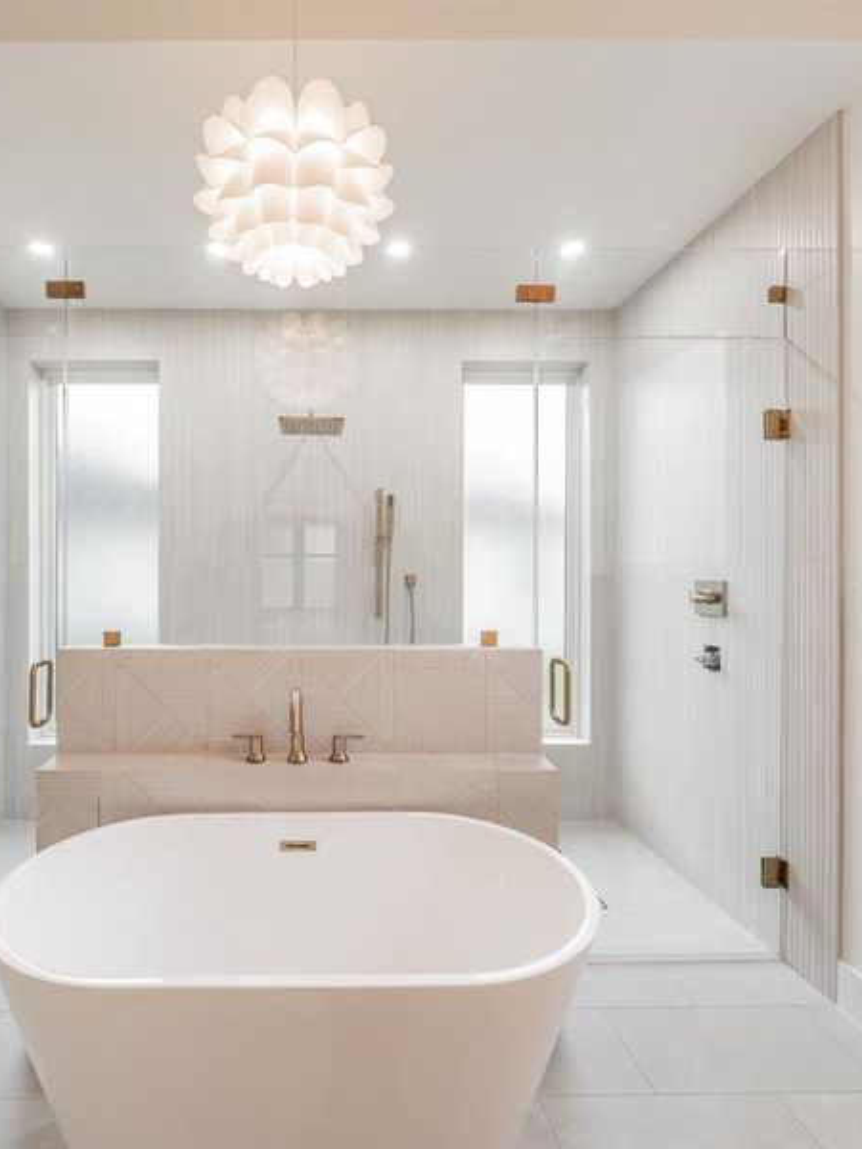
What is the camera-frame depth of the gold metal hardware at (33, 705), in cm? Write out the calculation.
Opposite edges: (41, 658), (40, 730)
Actual span parallel to the image plane: about 22.1 cm
Span in the image = sqrt((41 - 40)^2 + (730 - 658)^2) = 72 px
Focal length: about 830 px
Distance from the camera = focal length * actual span / span in the image = 830 * 22.1 / 72 = 254.8 cm
